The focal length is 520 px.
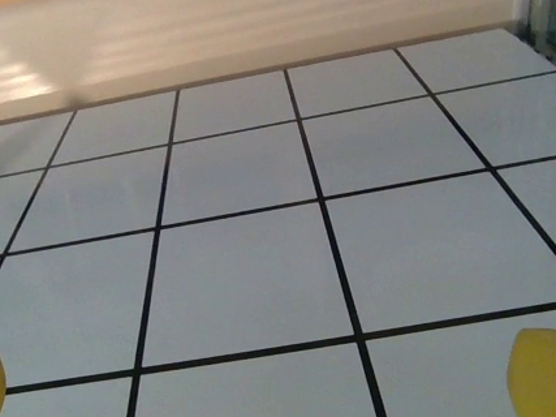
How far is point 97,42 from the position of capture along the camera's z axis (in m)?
0.461

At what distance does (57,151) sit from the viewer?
1.342 ft

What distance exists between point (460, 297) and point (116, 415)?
0.159 m

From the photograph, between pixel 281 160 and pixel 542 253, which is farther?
pixel 281 160

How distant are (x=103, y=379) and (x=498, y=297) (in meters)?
0.181

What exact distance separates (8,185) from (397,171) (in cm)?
28.6

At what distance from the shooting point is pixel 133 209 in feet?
1.087

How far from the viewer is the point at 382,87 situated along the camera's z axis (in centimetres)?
41.3

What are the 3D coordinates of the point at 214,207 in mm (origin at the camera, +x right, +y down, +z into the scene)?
(-40, -1, 320)

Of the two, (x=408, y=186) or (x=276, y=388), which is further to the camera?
(x=408, y=186)

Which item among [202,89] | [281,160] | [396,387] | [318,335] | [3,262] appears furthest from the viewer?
[202,89]

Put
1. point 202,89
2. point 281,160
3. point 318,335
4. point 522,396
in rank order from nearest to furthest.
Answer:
1. point 522,396
2. point 318,335
3. point 281,160
4. point 202,89

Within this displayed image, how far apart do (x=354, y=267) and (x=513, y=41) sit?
0.970ft

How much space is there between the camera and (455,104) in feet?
1.227

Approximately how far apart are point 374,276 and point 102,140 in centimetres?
26.3

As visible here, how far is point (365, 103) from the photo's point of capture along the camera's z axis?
0.396m

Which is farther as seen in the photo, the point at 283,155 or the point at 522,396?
the point at 283,155

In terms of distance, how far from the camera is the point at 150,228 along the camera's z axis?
31.3cm

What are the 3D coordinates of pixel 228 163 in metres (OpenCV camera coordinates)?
(-0.035, -0.032, 0.358)

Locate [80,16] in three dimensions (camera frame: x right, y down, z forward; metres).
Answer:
(-0.181, -0.175, 0.446)

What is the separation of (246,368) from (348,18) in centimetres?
35.7

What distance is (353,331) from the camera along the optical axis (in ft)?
0.770

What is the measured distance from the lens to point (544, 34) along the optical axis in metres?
0.476
